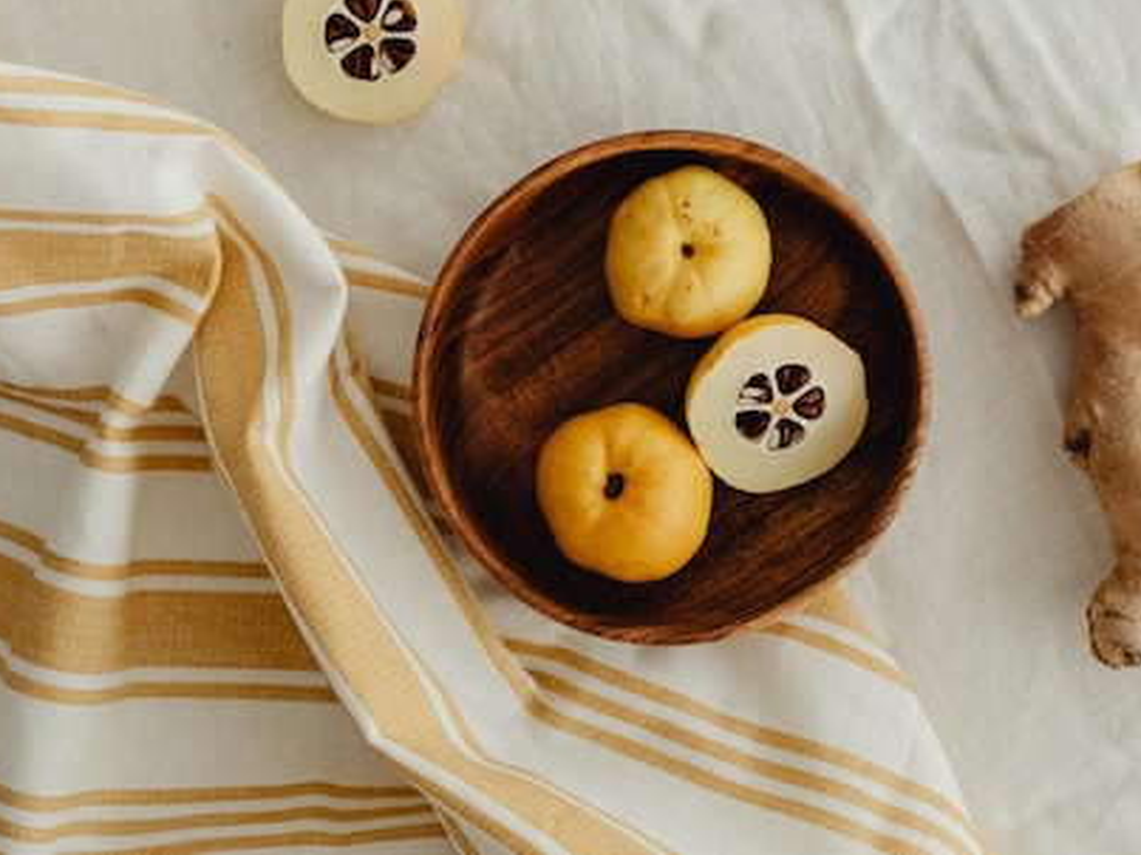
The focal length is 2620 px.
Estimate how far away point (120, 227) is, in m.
0.694
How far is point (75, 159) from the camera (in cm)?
68.8
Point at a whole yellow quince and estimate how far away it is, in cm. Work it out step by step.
Position in the image: (624, 494)
Edges: (562, 426), (689, 559)
Span in pixels = √((689 − 562)² + (559 − 426)²) = 184 px
Actual span ≈ 4.9 cm
Depth = focal length × actual span ÷ span in pixels = 2620 × 4.9 ÷ 184 = 69.8 cm
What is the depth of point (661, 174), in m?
0.725
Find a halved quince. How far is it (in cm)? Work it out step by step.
Position in the image: (777, 403)
Edges: (697, 448), (859, 355)
Span in pixels = √((859 − 697)² + (448 − 355)²) = 187 px
Actual span ≈ 5.0 cm
Depth = focal length × actual span ÷ span in pixels = 2620 × 5.0 ÷ 187 = 70.1 cm
